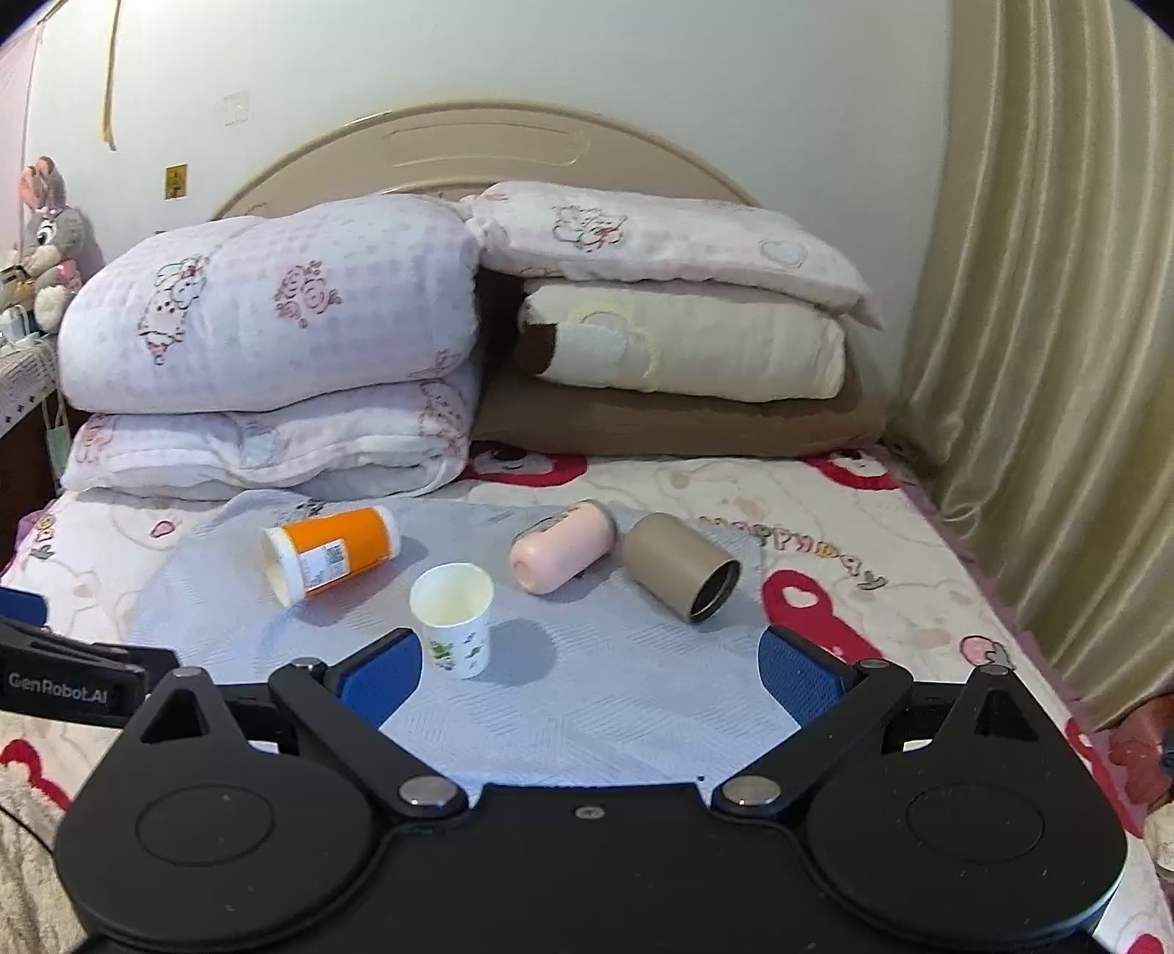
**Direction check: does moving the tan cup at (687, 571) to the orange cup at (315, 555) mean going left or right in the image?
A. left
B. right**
A

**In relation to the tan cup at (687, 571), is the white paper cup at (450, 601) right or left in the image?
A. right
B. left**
B

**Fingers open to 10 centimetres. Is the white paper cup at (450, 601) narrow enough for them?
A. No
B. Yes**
B

